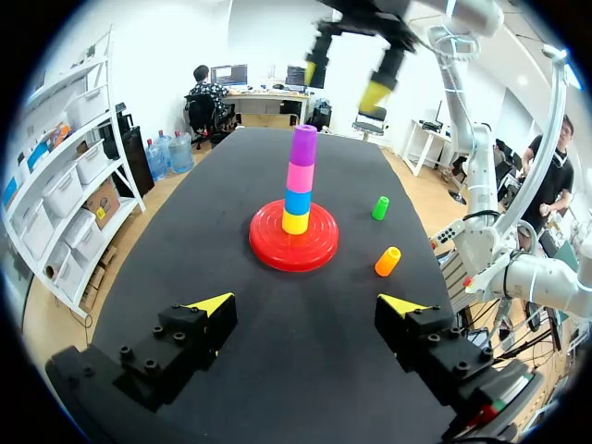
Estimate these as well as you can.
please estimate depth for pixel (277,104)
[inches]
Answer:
84.6 in
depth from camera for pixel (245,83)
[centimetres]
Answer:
169.0 cm
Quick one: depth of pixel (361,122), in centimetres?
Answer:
177.3 cm
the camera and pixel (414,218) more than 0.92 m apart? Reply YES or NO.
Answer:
NO
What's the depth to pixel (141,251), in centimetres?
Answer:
29.4 cm
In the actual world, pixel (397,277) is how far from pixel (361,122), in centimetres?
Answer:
190.3 cm
